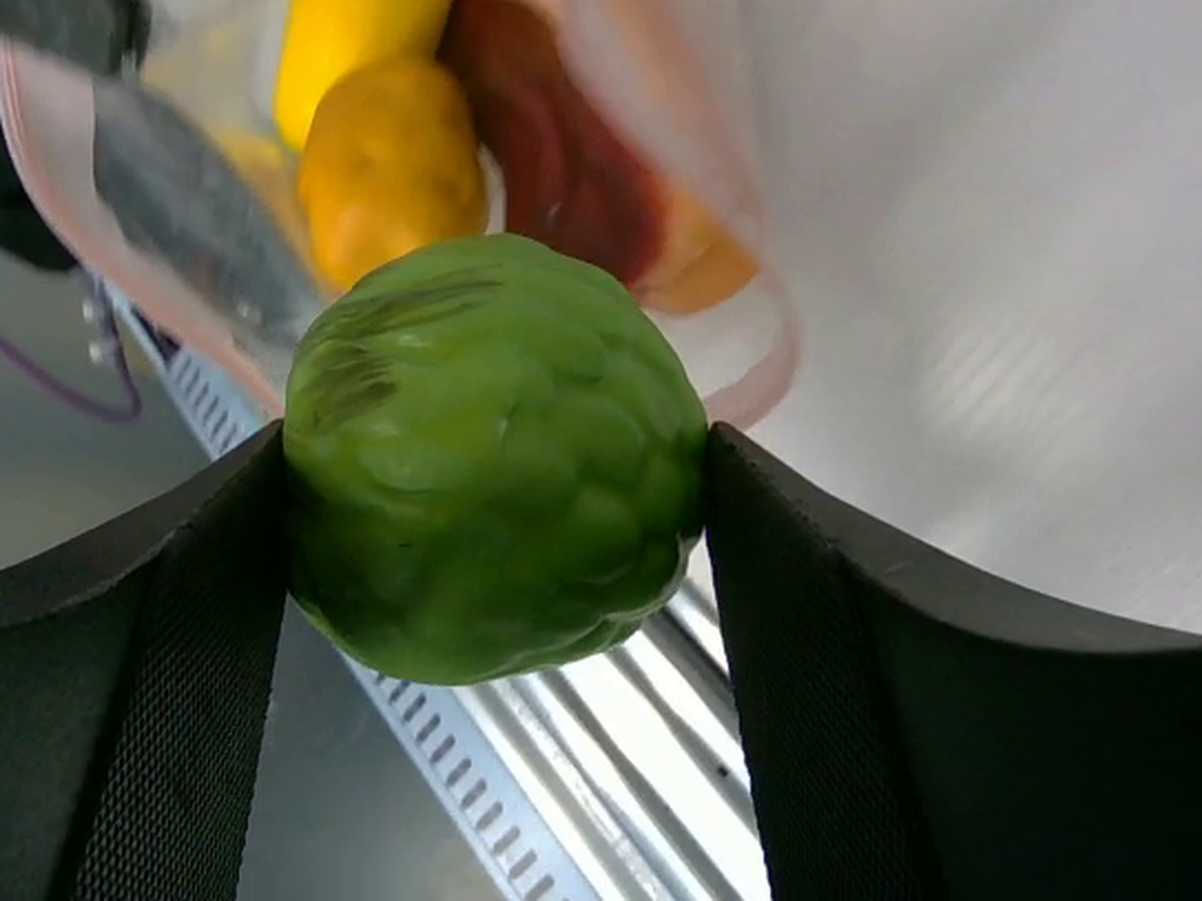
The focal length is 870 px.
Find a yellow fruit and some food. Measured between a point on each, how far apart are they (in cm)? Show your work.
Yellow fruit: at (388, 175), depth ≈ 26.7 cm
Food: at (496, 423), depth ≈ 11.7 cm
Offset across the image ≈ 7.6 cm
Depth offset = 26.7 - 11.7 = 15.0 cm
Total distance = √(offset across the image² + depth offset²) = √(7.6² + 15.0²) = 16.8 cm
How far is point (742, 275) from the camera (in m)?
0.306
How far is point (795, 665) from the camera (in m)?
0.098
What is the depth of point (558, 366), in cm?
12.3
